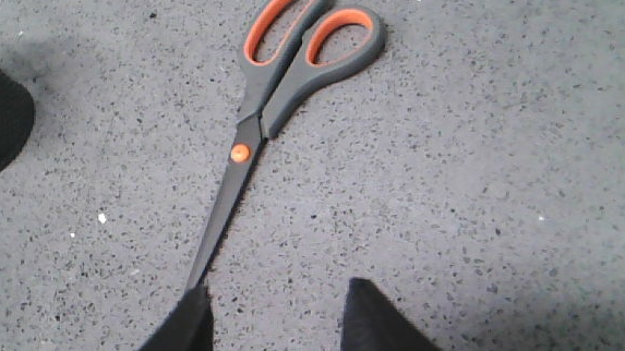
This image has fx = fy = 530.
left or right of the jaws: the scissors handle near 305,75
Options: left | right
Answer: right
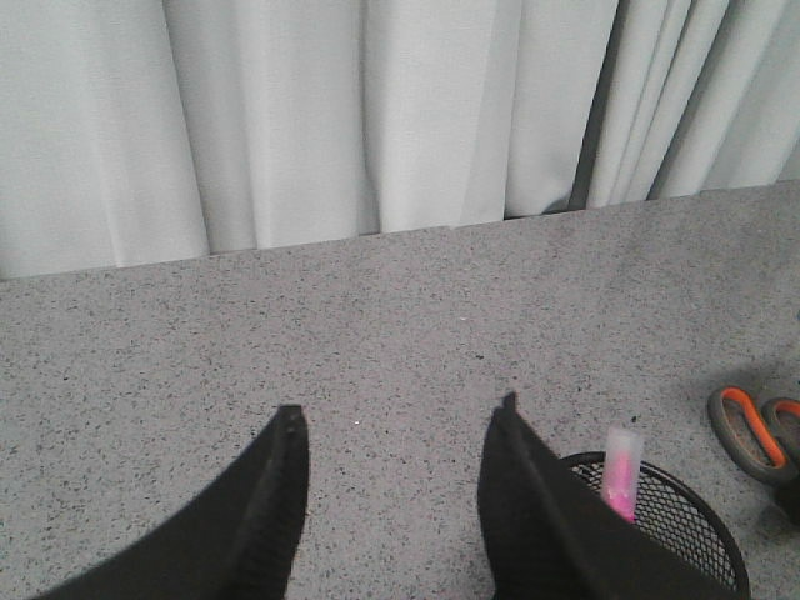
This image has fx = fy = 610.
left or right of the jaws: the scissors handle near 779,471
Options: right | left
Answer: right
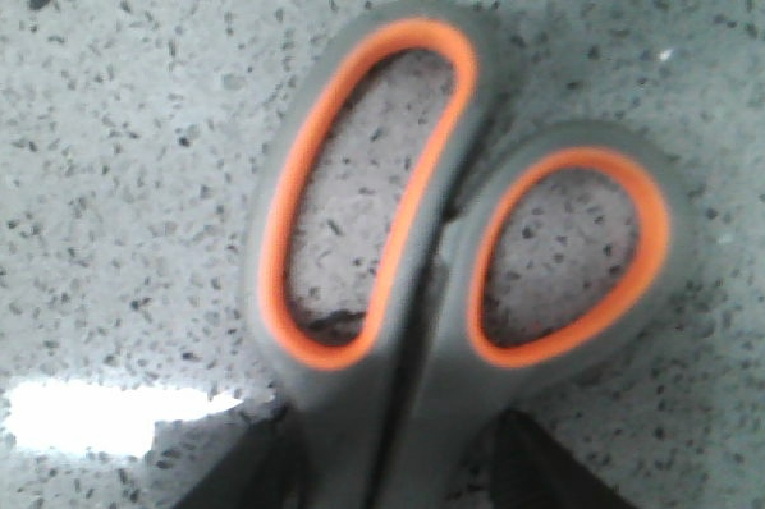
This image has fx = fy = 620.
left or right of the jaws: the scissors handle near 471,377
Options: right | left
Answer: right
